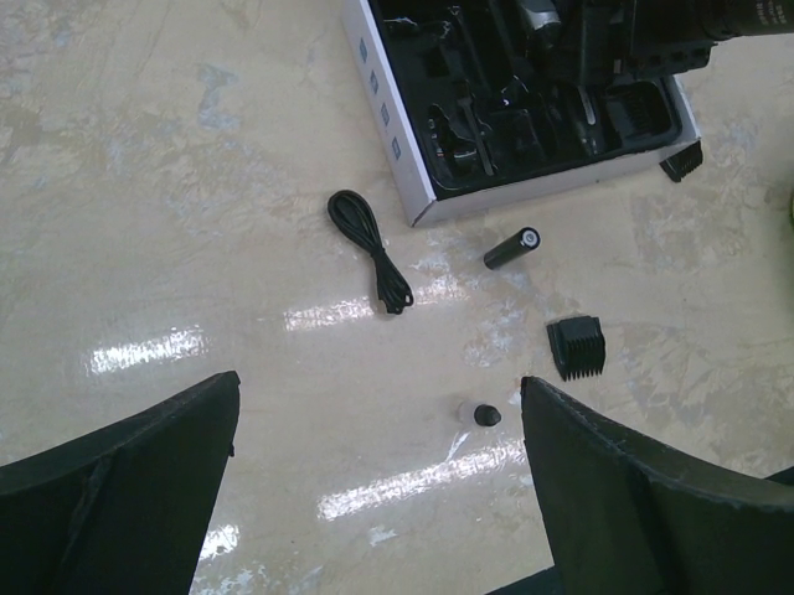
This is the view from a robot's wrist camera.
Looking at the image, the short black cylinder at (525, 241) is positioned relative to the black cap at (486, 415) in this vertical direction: up.
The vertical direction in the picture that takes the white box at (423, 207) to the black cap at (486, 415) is down.
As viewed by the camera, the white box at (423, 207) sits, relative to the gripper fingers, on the right.
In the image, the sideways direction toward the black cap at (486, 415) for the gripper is right.
